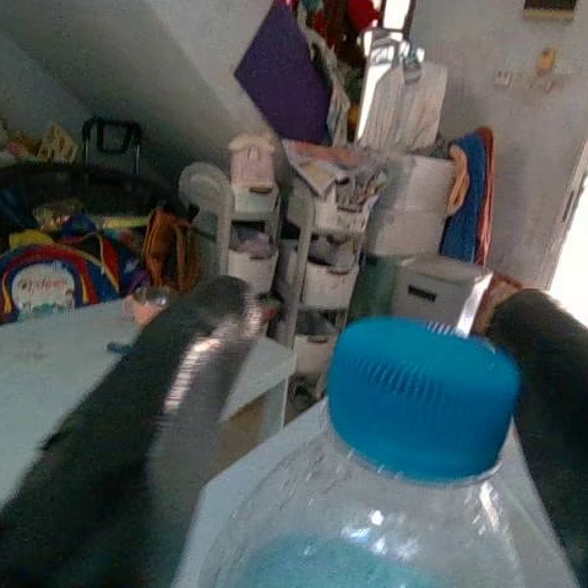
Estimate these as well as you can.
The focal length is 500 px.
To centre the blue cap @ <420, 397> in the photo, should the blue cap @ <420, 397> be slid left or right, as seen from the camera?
left

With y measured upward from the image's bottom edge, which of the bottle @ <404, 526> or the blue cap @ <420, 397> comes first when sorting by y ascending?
the bottle

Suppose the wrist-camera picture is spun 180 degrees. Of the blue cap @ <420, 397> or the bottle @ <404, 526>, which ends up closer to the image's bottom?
the blue cap

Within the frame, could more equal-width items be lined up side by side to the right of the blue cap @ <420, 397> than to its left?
no

